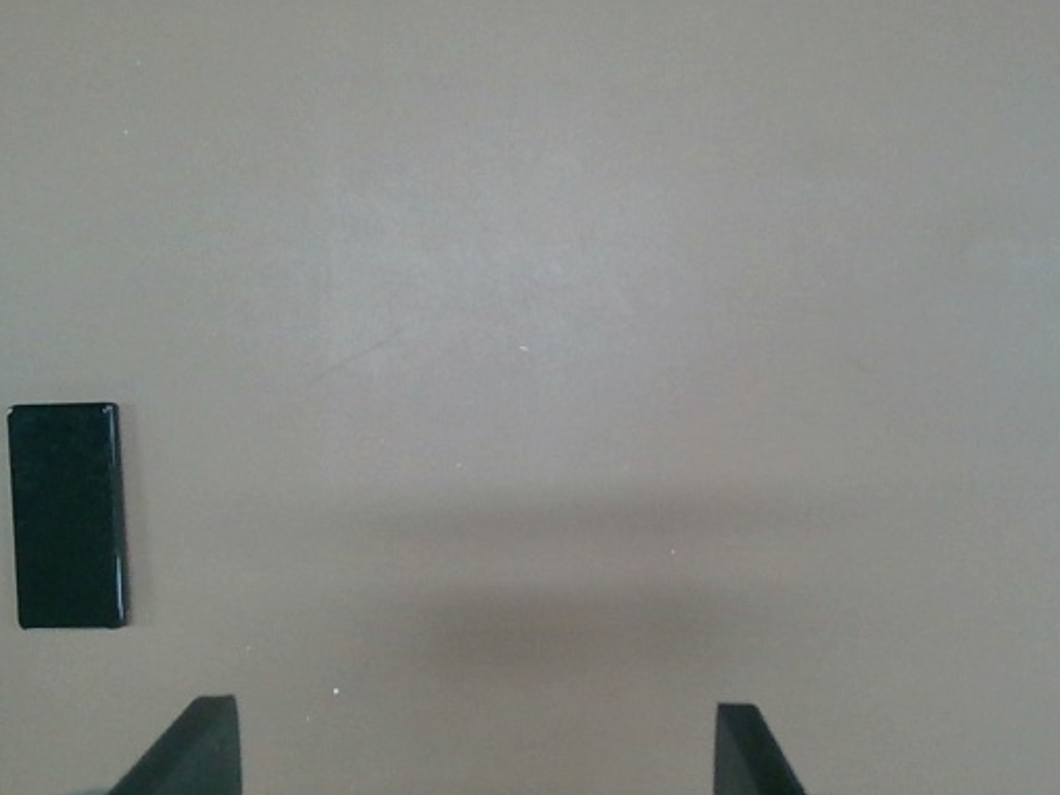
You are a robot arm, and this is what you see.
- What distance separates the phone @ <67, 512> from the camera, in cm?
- 55.4 centimetres
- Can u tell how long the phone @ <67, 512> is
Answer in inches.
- 6.1 inches
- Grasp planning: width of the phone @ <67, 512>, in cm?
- 7.7 centimetres
